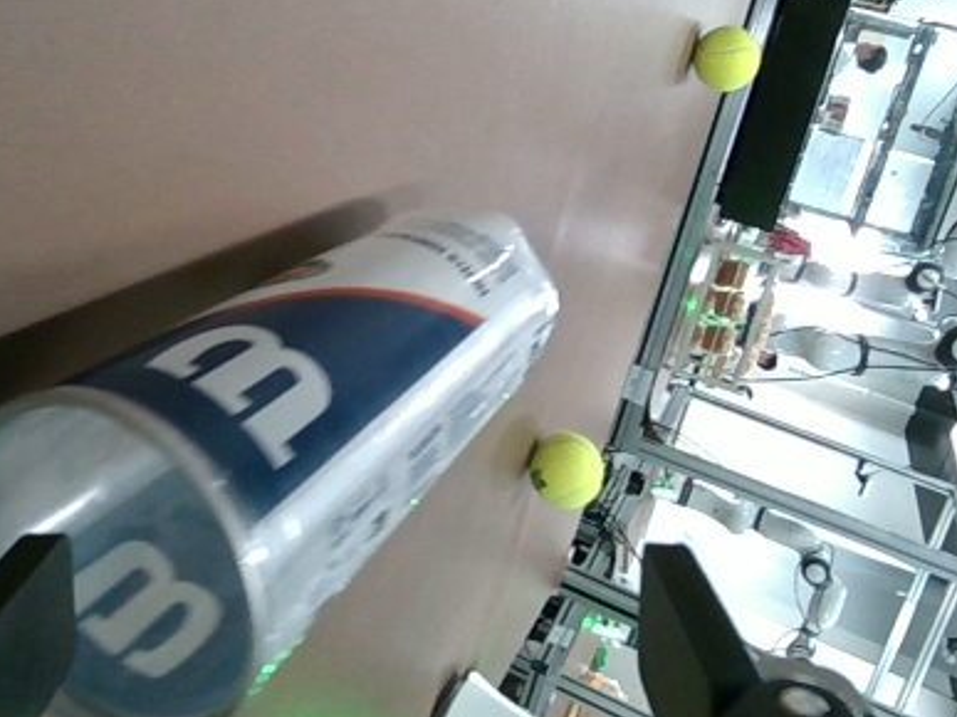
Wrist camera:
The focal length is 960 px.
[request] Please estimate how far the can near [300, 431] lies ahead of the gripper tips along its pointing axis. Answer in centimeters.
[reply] About 2.9 centimeters
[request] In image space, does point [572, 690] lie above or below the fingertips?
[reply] Below
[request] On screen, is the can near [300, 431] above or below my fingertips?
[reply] Above
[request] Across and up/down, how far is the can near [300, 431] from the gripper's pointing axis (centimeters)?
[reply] 1.3 centimeters left, then 2.0 centimeters up
